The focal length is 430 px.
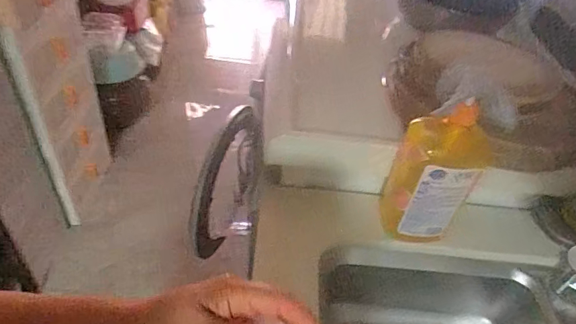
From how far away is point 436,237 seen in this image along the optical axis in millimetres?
685

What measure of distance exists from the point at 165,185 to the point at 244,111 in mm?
826

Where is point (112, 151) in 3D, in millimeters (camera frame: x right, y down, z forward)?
(-753, -45, 1838)

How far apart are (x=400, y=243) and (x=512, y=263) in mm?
189

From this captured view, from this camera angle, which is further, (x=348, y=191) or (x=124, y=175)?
(x=124, y=175)

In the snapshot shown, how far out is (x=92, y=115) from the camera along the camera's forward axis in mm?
1671

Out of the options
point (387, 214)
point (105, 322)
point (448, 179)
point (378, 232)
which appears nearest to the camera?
point (105, 322)

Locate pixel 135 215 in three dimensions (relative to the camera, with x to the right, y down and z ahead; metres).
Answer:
(-0.608, 0.212, 1.706)

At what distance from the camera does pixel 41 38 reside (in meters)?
1.182

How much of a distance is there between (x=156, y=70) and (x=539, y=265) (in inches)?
70.24

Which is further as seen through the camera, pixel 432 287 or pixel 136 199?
pixel 136 199

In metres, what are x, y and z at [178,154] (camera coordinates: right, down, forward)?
(-0.503, -0.032, 1.963)

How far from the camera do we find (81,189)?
1.719 metres

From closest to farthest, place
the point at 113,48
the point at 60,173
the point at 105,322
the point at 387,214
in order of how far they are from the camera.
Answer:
1. the point at 105,322
2. the point at 387,214
3. the point at 60,173
4. the point at 113,48

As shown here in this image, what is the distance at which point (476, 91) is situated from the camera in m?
0.499

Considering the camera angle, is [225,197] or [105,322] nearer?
[105,322]

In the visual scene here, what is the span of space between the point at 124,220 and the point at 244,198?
73.3 centimetres

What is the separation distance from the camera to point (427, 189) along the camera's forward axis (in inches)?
23.71

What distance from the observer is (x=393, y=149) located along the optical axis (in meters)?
0.677

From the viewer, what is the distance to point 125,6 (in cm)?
192.5

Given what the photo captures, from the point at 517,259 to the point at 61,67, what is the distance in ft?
4.195

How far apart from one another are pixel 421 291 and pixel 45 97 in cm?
124.1

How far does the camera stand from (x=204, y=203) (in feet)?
3.519
